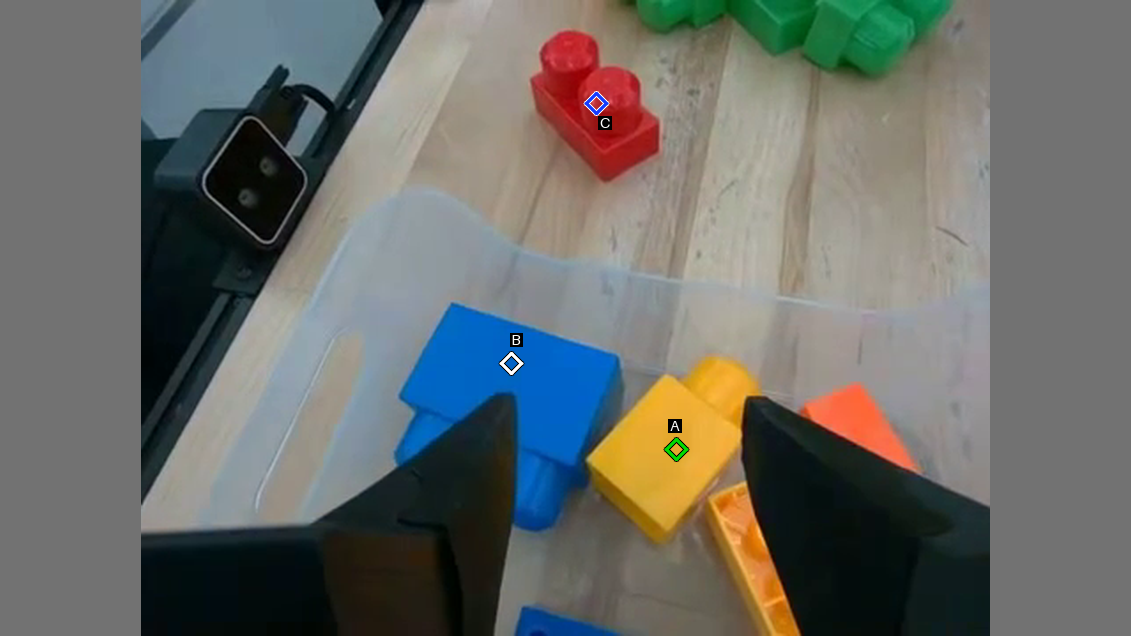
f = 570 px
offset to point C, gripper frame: left 0.4 cm, up 5.7 cm, forward 15.9 cm
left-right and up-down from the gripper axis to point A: right 1.7 cm, down 3.8 cm
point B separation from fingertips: 8.3 cm
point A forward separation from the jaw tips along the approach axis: 4.8 cm
